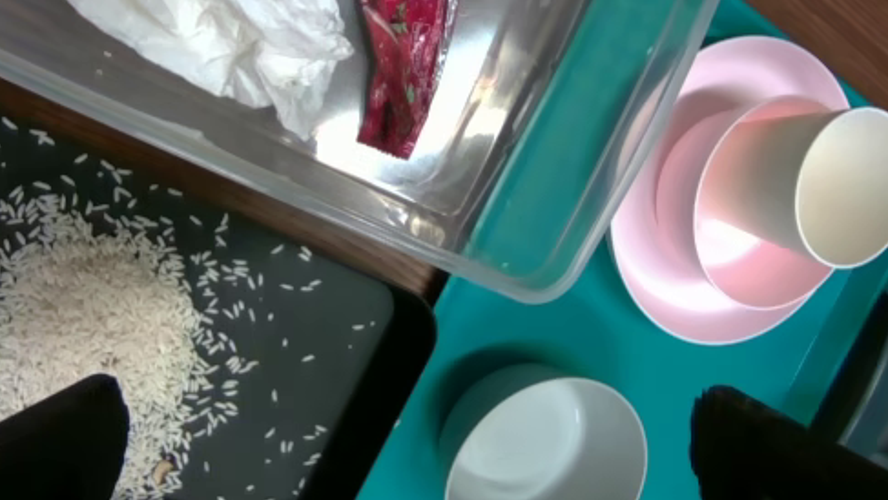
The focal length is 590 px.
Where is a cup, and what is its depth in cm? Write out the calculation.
Position in the image: (808, 185)
Opposite edges: (785, 246), (840, 111)
Apparent span = sqrt((840 - 785)^2 + (246 - 111)^2) = 146 px
Actual span: about 6.8 cm
Distance from the camera = focal length * actual span / apparent span = 590 * 6.8 / 146 = 27.5 cm
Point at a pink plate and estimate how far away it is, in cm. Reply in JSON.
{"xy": [748, 70], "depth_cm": 34.9}
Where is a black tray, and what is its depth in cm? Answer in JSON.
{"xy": [343, 391], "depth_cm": 32.3}
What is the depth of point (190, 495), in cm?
30.7
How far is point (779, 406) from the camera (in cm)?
42.2
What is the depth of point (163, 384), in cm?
29.2
